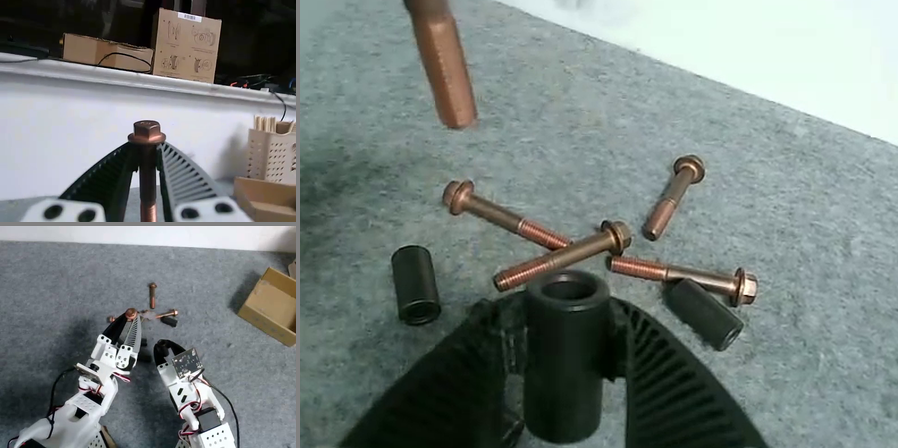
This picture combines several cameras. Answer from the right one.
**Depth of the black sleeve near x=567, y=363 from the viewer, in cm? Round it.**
Its depth is about 12 centimetres.

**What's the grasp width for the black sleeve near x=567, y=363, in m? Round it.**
Just about 0.02 metres.

